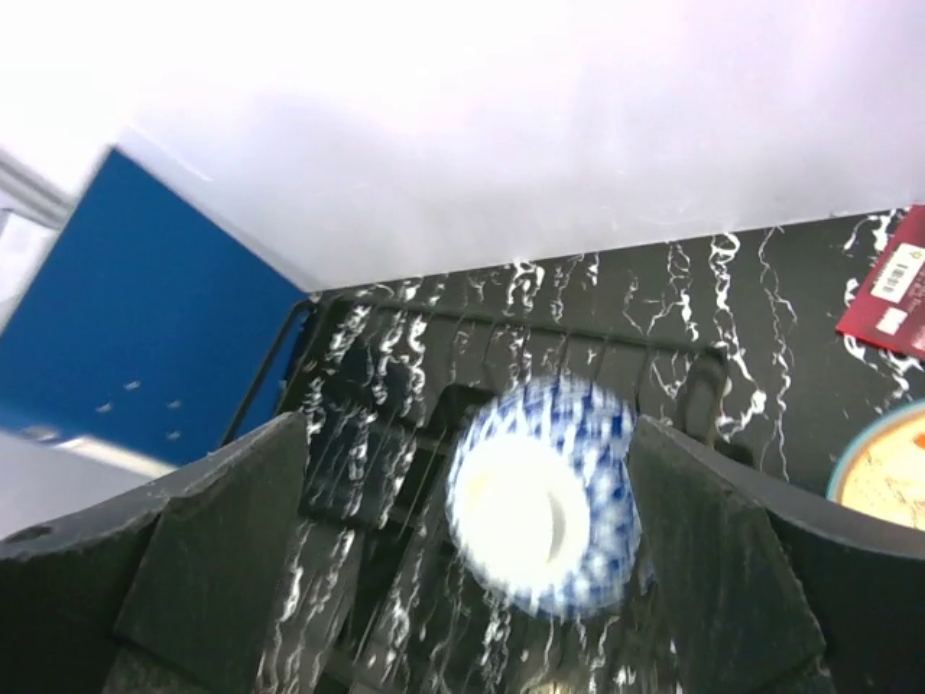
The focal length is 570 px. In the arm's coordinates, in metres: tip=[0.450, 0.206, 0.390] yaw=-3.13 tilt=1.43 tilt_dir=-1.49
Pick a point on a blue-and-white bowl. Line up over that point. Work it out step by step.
Blue-and-white bowl: pixel (541, 506)
Where the gripper would land: (585, 524)
Gap right in the picture ≈ -0.014 m
Gap up in the picture ≈ 0.007 m
Picture right, in the arm's axes = (cos(yaw), sin(yaw)) = (cos(-3.13), sin(-3.13)) = (-1.000, -0.012)
Picture up, in the arm's axes = (-sin(yaw), cos(yaw)) = (0.012, -1.000)
Move = gap right × picture right + gap up × picture up = -0.014 × (-1.000, -0.012) + 0.007 × (0.012, -1.000) = (0.014, -0.007) m
Goal = tip + move = (0.450, 0.206) + (0.014, -0.007) = (0.464, 0.199) m
Distance to move = √(0.014² + (-0.007)²) = 0.016 m
Lined up before the move (within 0.02 m)? 0.016 < 0.02, so yes
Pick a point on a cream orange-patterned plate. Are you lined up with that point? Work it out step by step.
Cream orange-patterned plate: pixel (878, 477)
Where the gripper would land: (585, 524)
Gap right in the picture ≈ 0.152 m
Gap up in the picture ≈ 0.067 m
Picture right, in the arm's axes = (cos(yaw), sin(yaw)) = (cos(-3.13), sin(-3.13)) = (-1.000, -0.012)
Picture up, in the arm's axes = (-sin(yaw), cos(yaw)) = (0.012, -1.000)
Move = gap right × picture right + gap up × picture up = 0.152 × (-1.000, -0.012) + 0.067 × (0.012, -1.000) = (-0.151, -0.069) m
Goal = tip + move = (0.450, 0.206) + (-0.151, -0.069) = (0.299, 0.137) m
Distance to move = √((-0.151)² + (-0.069)²) = 0.166 m
Lined up (within 0.02 m)? 0.166 ≥ 0.02, so no
